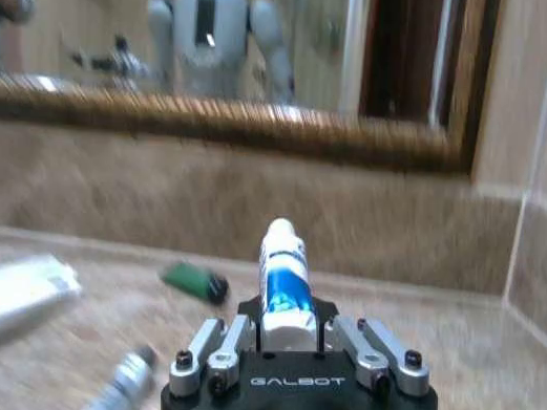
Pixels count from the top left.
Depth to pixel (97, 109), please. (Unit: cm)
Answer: 48 centimeters
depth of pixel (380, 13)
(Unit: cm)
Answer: 152 centimeters
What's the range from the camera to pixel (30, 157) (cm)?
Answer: 51 centimeters
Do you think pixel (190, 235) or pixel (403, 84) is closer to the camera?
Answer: pixel (190, 235)
